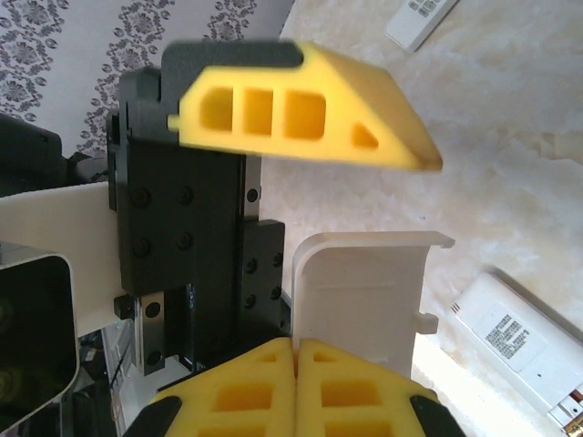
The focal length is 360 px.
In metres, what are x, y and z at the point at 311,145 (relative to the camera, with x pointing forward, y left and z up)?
(0.080, -0.004, 0.017)

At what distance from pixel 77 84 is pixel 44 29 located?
81 millimetres

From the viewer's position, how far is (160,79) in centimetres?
9.5

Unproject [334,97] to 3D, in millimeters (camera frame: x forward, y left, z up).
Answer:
(76, -9, 26)

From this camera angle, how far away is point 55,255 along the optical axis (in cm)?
9.5

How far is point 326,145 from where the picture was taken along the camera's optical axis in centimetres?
7.8

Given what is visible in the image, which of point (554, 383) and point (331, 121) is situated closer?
point (331, 121)

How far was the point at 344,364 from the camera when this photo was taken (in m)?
0.075

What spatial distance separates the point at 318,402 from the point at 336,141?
51mm

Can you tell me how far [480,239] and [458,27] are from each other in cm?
22.4

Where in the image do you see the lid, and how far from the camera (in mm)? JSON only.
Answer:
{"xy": [364, 291], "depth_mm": 95}

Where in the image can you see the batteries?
(576, 428)

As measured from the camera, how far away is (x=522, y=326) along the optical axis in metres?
0.255

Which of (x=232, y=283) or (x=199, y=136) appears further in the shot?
(x=232, y=283)

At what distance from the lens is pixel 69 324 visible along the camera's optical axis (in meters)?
0.100

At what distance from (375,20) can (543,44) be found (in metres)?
0.221

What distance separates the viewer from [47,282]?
0.093 m

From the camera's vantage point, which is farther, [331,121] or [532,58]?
[532,58]

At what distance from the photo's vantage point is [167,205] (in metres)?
0.118
